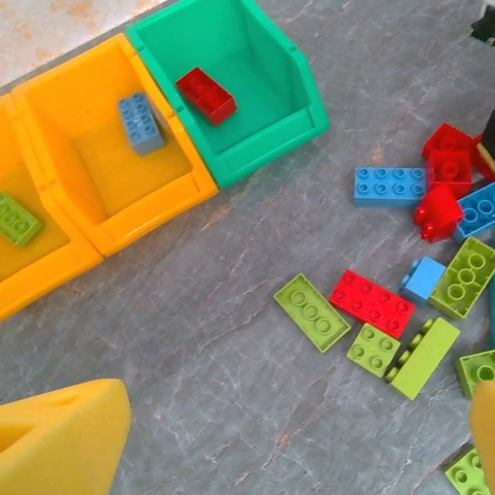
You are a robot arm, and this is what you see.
The lime green brick at (315, 311): left or right of the hand? Use a full sentence.
In this image, the lime green brick at (315, 311) sits on the gripper's right.
Is the red brick at (205, 95) to your left, gripper-wise? (Y/N)
Y
Determine the lateral and vertical displacement of the end effector required to align it with the blue brick at (141, 122) in the gripper's own frame. Report lengths in mm. Use a full sentence.
The lateral and vertical move bringing the gripper in line with the blue brick at (141, 122) is 163 mm to the left and 8 mm up.
how far forward along the tool axis is the lime green brick at (315, 311) relative to the finger tips
Report lengths in mm. Use a full sentence.
The lime green brick at (315, 311) lies ahead of the gripper tips, along the gripper axis, by 219 mm.
Sideways distance, fingertips to the green bin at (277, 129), in mm? Use a full sentence.
For the fingers to line up with the green bin, the hand should shift 20 mm to the left.
The green bin: still ahead of the fingertips after they advance 420 mm in the direction they face? (Y/N)
N
How far does the TCP still need to travel forward to reach the level of the red brick at (205, 95), in mm? Use a full sentence.
Ignoring sideways offset, the red brick at (205, 95) is ahead of the fingertips along the approach axis by 378 mm.
